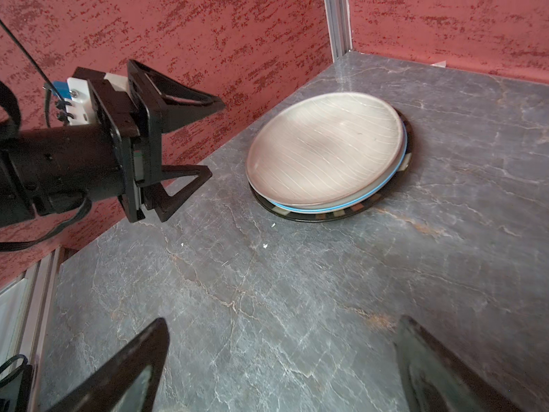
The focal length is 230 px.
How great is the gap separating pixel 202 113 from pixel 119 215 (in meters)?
0.403

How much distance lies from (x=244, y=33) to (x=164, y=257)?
0.403 meters

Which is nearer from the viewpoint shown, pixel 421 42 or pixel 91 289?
pixel 91 289

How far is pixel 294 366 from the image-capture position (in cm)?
20.8

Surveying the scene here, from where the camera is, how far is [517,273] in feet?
0.622

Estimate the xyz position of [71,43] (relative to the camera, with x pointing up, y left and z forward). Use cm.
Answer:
(21.7, 29.0, 32.9)

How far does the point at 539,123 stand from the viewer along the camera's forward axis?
0.842ft

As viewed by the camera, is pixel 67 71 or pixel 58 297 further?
pixel 58 297

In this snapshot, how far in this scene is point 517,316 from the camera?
17.6 cm

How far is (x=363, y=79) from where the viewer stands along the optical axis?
42.7cm

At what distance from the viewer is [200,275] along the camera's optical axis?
303mm

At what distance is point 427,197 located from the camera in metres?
0.254

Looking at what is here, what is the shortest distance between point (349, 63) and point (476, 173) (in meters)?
0.345

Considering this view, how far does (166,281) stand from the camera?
1.040 feet

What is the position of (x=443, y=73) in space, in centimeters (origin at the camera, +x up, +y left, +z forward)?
(19.7, -26.9, 35.9)

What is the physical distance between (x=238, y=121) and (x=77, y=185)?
39.7 centimetres
